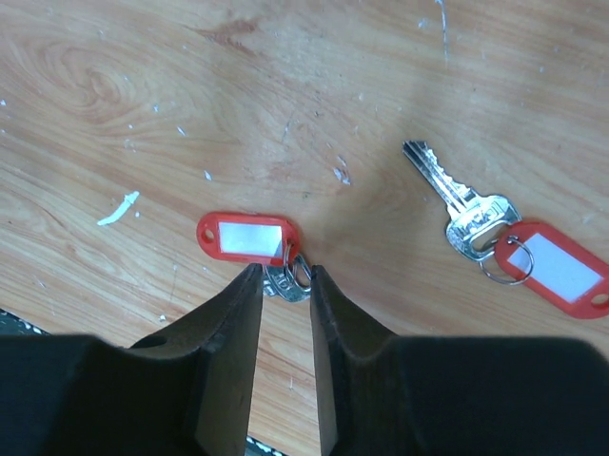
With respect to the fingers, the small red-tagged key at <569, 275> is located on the right.
